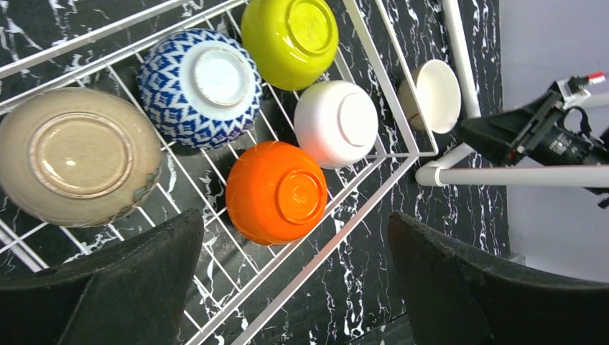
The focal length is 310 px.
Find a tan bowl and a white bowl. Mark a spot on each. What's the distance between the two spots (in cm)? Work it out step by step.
Tan bowl: pixel (81, 154), depth ≈ 20.4 cm
White bowl: pixel (335, 113), depth ≈ 34.0 cm
Difference in the image plane ≈ 19.2 cm
Depth difference = 34.0 - 20.4 = 13.6 cm
Straight-line distance = √(difference in the image plane² + depth difference²) = √(19.2² + 13.6²) = 23.5 cm
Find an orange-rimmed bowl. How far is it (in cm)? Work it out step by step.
Pixel: (276, 183)
Edges: (276, 141), (276, 244)
Span in pixels = 244 - 141 = 103 px
Actual span ≈ 10.7 cm
Depth = focal length · actual span / span in pixels = 310 · 10.7 / 103 = 32.2 cm
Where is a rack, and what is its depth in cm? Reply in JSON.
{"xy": [197, 21], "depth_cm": 30.6}
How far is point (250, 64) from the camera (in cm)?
28.6
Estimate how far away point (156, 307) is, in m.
0.100
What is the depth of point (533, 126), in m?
0.442
